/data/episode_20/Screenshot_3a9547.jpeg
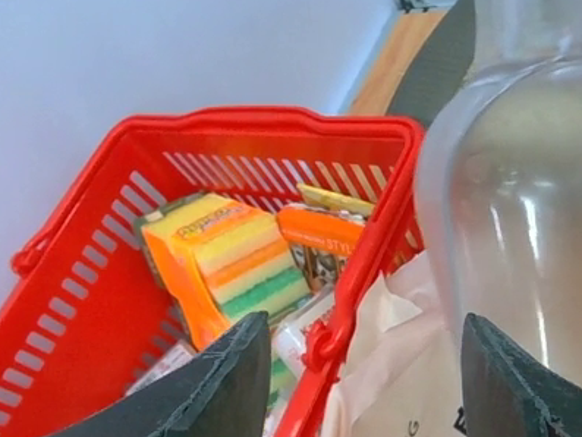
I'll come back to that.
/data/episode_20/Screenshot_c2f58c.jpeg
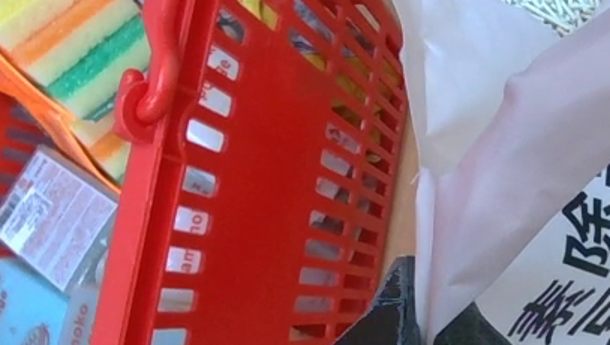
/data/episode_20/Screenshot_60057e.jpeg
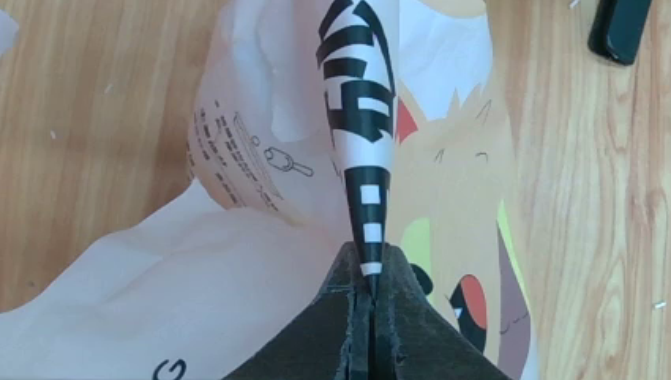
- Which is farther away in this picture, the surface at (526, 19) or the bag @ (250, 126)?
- The surface at (526, 19) is more distant.
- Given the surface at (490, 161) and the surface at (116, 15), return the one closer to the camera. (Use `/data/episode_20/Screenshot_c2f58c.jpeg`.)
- The surface at (490, 161), it seems.
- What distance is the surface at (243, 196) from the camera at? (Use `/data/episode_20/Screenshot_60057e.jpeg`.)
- The camera is 18.5 centimeters from the surface at (243, 196).
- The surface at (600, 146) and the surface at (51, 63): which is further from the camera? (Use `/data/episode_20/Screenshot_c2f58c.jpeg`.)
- The surface at (51, 63) lies farther out.
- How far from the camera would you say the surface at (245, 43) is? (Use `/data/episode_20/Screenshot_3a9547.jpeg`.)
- Roughly 71.5 centimeters.
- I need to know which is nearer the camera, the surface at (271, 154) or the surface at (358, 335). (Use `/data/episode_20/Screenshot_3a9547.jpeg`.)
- Should be the surface at (358, 335).
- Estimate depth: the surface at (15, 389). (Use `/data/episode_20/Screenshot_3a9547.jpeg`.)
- The surface at (15, 389) sits about 50.9 centimeters away.
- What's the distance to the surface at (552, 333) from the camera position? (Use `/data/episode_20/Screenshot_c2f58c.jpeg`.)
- The depth is 16.3 centimeters.
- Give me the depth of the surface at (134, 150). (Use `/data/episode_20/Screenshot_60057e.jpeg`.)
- I'd say 28.4 centimeters.
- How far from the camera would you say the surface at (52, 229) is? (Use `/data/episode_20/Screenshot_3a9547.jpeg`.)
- Looks like 53.3 centimeters.
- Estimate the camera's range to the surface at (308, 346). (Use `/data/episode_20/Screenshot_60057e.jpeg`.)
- That's 9.4 centimeters.
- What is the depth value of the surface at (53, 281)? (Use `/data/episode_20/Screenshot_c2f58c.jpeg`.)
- Roughly 42.5 centimeters.
